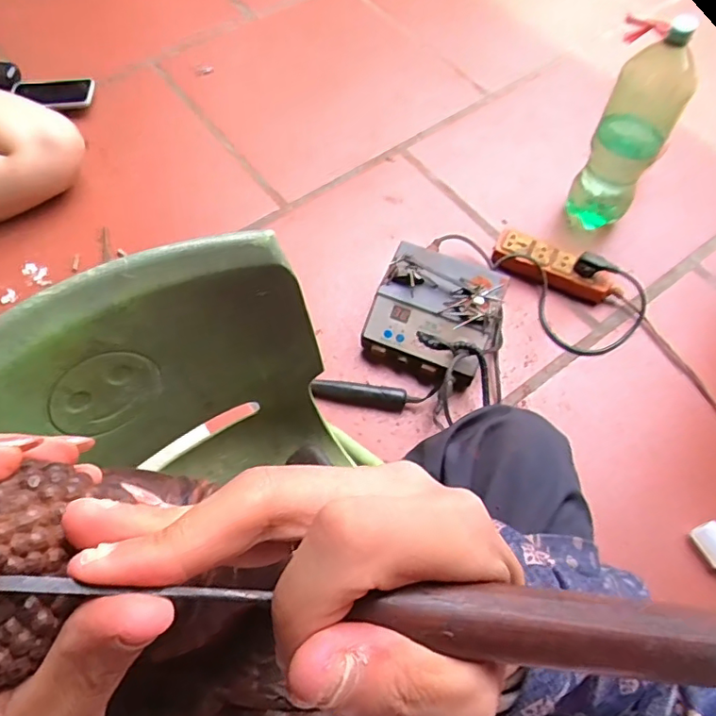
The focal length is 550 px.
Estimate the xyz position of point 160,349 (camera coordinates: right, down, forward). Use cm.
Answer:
(-13.1, -0.6, 36.6)

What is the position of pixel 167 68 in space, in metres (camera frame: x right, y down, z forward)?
(-0.367, -0.558, 1.063)

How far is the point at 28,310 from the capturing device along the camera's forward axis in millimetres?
303

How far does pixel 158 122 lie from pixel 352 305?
528mm

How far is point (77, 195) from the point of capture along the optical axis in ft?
3.167

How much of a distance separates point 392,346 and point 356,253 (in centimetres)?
19.4

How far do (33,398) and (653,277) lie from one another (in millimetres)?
961

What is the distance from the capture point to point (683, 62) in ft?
2.290

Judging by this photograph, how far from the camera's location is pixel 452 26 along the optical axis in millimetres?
1155

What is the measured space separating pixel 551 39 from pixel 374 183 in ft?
1.745

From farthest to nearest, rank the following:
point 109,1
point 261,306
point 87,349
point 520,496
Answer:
point 109,1
point 520,496
point 261,306
point 87,349

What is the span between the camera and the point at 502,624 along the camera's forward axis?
0.442 feet

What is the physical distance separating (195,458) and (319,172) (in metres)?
0.643

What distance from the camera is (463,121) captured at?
104.0 centimetres

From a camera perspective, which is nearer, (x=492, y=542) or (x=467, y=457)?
(x=492, y=542)

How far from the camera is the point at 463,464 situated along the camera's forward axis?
20.87 inches

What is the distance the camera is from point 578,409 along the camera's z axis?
0.793m

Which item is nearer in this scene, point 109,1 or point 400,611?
point 400,611

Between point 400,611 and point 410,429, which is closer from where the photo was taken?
point 400,611

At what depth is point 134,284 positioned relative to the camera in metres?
0.324

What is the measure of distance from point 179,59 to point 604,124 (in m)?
0.789

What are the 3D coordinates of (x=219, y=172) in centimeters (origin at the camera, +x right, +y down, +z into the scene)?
(-24.6, -32.9, 97.7)

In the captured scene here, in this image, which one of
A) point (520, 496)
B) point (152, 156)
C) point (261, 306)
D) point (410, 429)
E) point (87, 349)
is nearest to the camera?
point (87, 349)
